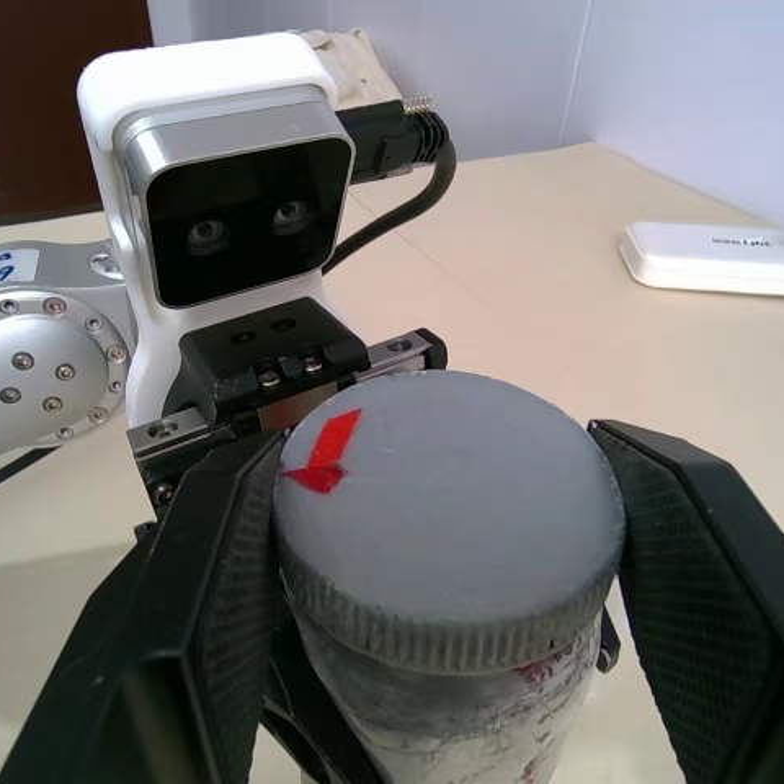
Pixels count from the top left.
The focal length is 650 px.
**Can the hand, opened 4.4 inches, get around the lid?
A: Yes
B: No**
A

